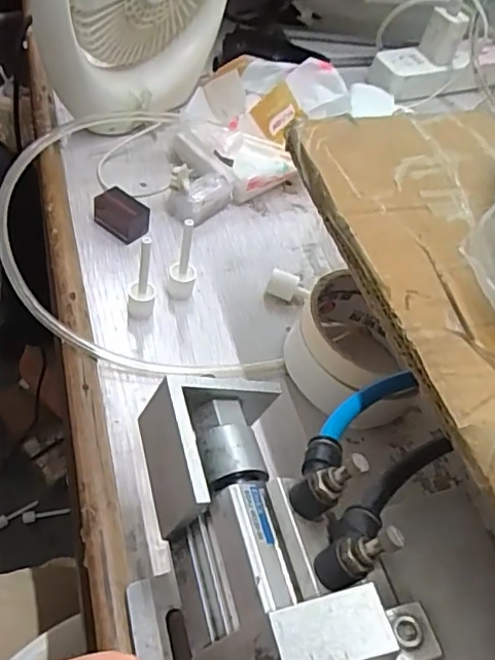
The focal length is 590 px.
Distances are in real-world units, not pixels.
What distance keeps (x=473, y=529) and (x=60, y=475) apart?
34.29 inches

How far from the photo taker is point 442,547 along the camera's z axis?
0.270 metres

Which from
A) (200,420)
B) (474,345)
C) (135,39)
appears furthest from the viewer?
(135,39)

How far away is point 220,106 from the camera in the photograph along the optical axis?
52.0 centimetres

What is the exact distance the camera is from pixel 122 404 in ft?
1.154

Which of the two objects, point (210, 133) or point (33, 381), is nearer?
point (210, 133)

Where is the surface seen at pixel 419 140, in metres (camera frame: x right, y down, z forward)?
(0.090, -0.102, 0.334)

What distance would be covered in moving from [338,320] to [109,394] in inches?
6.60

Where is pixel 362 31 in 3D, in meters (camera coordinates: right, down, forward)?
(0.138, -0.372, 0.762)

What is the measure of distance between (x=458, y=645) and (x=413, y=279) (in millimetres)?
148

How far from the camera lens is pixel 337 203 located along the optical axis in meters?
0.287

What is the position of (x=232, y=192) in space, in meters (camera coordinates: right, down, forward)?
(-0.015, -0.113, 0.485)

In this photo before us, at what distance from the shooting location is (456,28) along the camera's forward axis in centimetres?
62.7

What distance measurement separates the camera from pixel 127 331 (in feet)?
1.292

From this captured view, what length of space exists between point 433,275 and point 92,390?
200mm

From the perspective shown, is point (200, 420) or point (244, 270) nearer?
point (200, 420)

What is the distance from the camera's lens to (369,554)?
203 mm

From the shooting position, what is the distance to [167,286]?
417 mm

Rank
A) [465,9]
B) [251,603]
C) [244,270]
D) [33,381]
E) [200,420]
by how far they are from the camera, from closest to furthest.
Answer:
1. [251,603]
2. [200,420]
3. [244,270]
4. [465,9]
5. [33,381]

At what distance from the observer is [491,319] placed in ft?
0.824

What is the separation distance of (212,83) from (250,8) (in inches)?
11.62

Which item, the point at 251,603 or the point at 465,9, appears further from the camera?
the point at 465,9

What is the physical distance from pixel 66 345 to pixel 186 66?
0.327 meters
